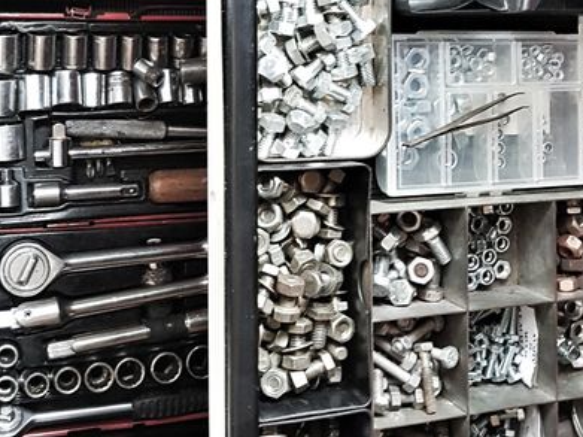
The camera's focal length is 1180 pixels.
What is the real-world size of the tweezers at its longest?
In the real world, the longest dimension of the tweezers is about 4.0 inches.

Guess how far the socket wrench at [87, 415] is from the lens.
The socket wrench at [87, 415] sits 39.5 inches from the camera.

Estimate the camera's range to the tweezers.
The distance from the camera to the tweezers is 37.5 inches.

